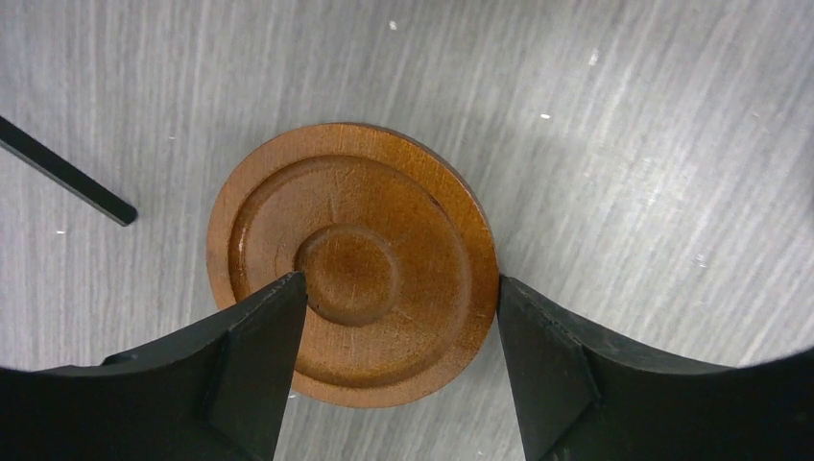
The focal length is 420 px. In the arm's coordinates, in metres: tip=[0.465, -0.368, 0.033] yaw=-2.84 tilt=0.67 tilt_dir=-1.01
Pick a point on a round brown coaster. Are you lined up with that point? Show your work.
Round brown coaster: at (384, 217)
Spot straight below the gripper: (399, 282)
Offset right in the image ≈ -0.005 m
Offset up in the image ≈ 0.024 m
Image right, in the arm's axes = (cos(yaw), sin(yaw)) = (cos(-2.84), sin(-2.84)) = (-0.955, -0.297)
Image up, in the arm's axes = (-sin(yaw), cos(yaw)) = (0.297, -0.955)
Move = offset right × image right + offset up × image up = -0.005 × (-0.955, -0.297) + 0.024 × (0.297, -0.955) = (0.012, -0.021) m
Target = tip + move = (0.465, -0.368) + (0.012, -0.021) = (0.477, -0.389) m
Distance to move = √(0.012² + (-0.021)²) = 0.024 m
Lined up (within 0.02 m)? 0.024 ≥ 0.02, so no
